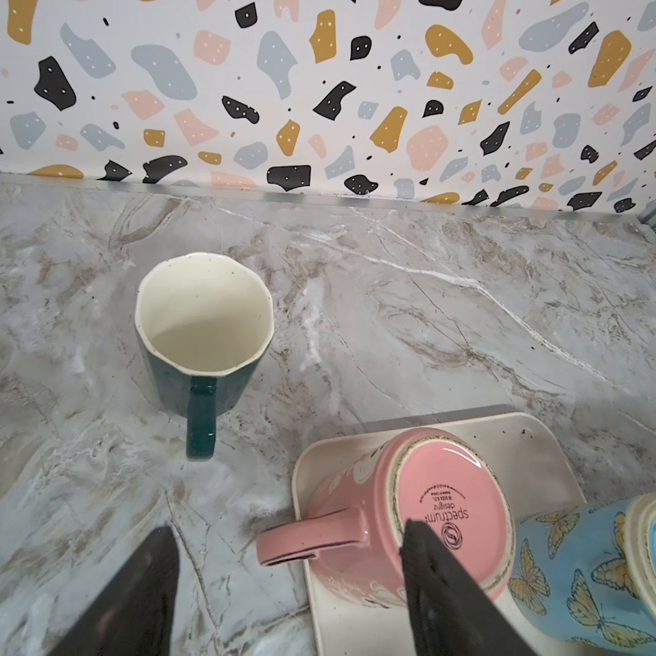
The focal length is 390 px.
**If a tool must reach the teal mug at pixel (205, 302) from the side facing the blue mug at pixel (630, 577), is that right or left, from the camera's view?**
right

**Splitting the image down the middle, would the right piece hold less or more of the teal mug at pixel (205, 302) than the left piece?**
less

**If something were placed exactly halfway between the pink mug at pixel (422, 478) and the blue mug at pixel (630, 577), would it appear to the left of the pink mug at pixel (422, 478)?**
no

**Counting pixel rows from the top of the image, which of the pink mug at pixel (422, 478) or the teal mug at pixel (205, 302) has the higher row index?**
the pink mug

